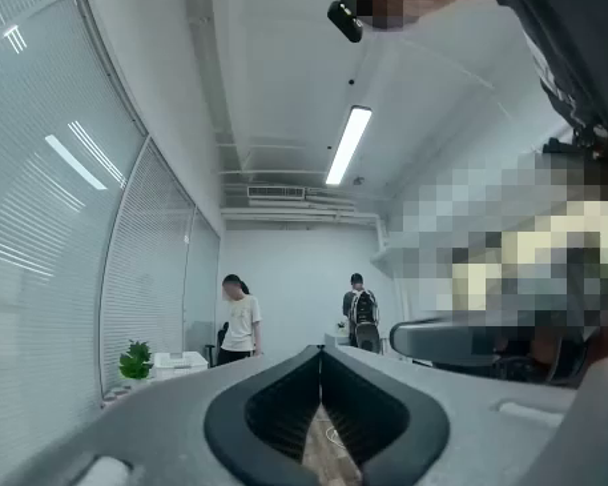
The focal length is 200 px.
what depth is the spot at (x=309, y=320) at I'd say 3.31 m.
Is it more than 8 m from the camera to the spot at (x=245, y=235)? nope
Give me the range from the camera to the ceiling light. I'd say 2.13 m.
